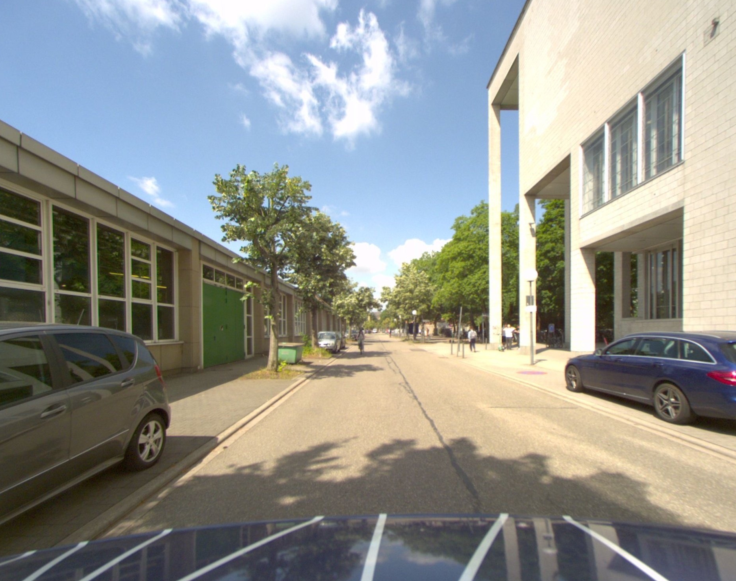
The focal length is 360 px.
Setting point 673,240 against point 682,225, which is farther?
point 673,240

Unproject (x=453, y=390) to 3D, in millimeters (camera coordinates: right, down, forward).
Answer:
(2341, 2727, 9450)

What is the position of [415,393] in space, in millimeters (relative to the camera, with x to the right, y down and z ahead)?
(1248, 2678, 8953)

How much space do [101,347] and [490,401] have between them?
7.23m

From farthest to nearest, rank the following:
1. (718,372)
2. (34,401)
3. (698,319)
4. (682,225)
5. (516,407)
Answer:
1. (682,225)
2. (698,319)
3. (516,407)
4. (718,372)
5. (34,401)

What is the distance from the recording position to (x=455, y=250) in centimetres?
3540

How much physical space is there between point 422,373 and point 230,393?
23.1 feet

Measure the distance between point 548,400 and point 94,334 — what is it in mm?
10927

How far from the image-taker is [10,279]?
8.38m

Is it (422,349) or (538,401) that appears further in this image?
(422,349)

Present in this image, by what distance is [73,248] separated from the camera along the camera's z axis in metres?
10.7

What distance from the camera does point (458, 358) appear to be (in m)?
19.8

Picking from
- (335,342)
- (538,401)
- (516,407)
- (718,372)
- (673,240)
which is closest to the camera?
(718,372)

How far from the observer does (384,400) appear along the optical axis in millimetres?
8058

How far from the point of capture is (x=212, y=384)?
35.2ft

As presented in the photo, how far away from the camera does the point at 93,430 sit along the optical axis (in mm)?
3155

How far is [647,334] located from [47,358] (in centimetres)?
1752

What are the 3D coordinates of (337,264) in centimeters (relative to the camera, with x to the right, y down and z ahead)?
(-179, -151, 2221)

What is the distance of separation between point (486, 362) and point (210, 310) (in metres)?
12.6

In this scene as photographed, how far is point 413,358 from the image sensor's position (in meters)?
20.7

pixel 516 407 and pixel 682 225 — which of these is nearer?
pixel 516 407

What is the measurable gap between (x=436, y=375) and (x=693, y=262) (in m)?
7.90

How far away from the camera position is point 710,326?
8.43m
